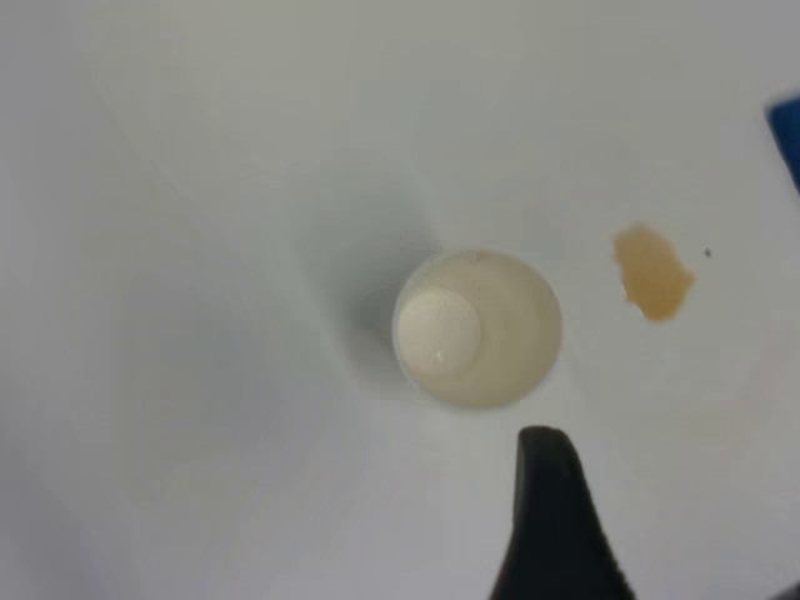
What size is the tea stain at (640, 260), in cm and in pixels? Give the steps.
True size ≈ 6.8 cm
Edges: (619, 232), (677, 309)
Apparent size = √((677 - 619)² + (309 - 232)²) = 96 px
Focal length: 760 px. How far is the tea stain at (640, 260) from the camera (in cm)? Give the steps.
Distance from the camera = focal length · true size / apparent size = 760 · 6.8 / 96 = 53.8 cm
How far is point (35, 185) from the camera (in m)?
0.483
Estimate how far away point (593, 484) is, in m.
0.524
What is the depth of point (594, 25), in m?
0.550
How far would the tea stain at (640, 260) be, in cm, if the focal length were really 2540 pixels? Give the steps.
Distance from the camera = focal length · true size / apparent size = 2540 · 6.8 / 96 = 179.9 cm
